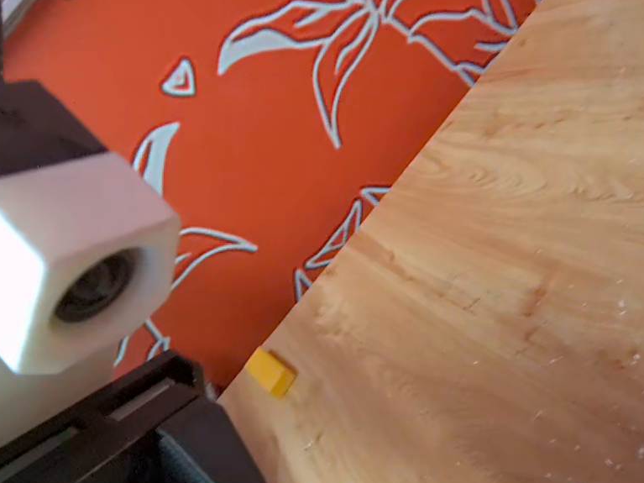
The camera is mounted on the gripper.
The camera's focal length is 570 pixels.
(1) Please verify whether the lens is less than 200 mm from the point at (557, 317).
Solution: No.
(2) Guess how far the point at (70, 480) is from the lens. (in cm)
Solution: 13.6 cm.
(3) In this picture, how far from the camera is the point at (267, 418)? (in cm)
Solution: 58.4 cm.
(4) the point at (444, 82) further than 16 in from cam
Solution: Yes.
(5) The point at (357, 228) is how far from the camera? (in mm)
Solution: 772 mm.
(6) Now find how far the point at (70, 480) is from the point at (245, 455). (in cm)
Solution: 4.4 cm.
